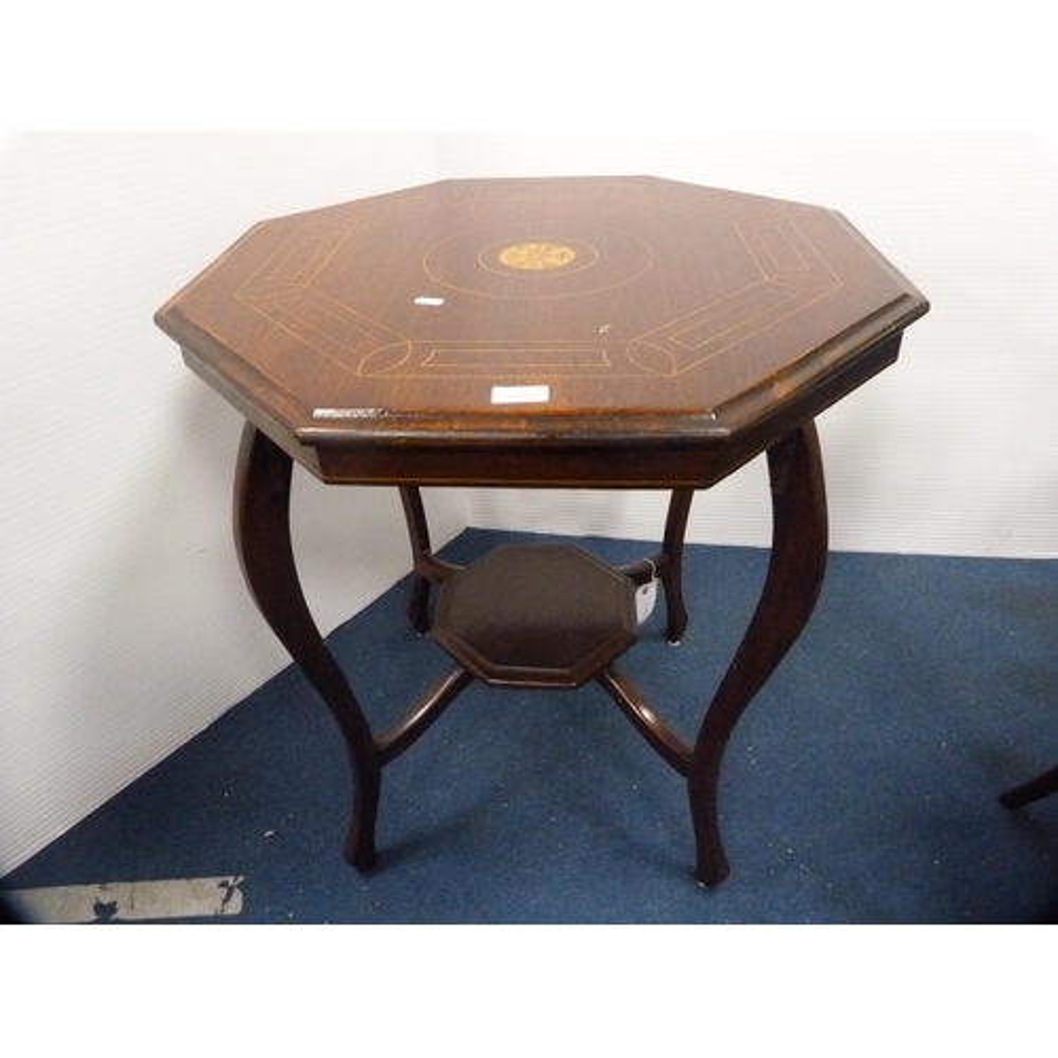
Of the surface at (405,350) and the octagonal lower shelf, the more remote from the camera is the octagonal lower shelf.
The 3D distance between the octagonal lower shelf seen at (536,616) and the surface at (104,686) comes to 0.51m.
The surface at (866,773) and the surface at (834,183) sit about 0.73m from each other.
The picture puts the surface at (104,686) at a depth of 1.30m.
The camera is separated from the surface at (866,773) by 1.35m.
